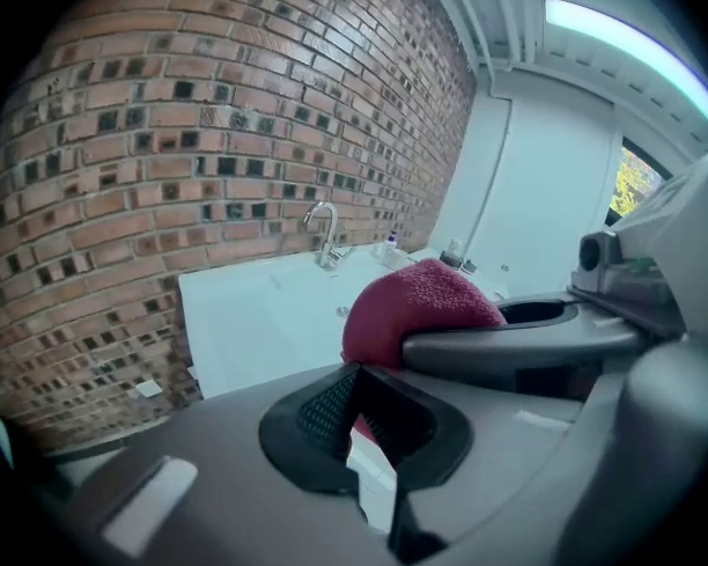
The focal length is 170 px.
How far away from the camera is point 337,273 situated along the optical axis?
691mm

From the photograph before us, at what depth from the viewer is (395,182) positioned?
835 mm

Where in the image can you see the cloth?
(414, 314)

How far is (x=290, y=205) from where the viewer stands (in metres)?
0.531

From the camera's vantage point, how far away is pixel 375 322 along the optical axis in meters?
0.093

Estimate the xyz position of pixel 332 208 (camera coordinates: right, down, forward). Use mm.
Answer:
(-73, -250, 560)

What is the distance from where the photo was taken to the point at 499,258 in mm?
1246

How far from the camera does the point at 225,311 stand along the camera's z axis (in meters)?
0.383

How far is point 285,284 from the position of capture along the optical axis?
21.18 inches

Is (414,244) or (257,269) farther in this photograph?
(414,244)

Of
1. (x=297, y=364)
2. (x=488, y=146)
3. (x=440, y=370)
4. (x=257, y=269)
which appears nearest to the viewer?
(x=440, y=370)

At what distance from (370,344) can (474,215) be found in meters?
1.725

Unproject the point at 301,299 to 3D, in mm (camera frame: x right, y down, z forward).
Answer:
(-160, 50, 519)

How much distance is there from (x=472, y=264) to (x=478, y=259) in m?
0.246

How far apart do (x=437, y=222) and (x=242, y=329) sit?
1.749 metres

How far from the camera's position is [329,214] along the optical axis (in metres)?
0.664

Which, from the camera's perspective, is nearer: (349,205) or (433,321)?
(433,321)

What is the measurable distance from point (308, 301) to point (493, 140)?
1.882m
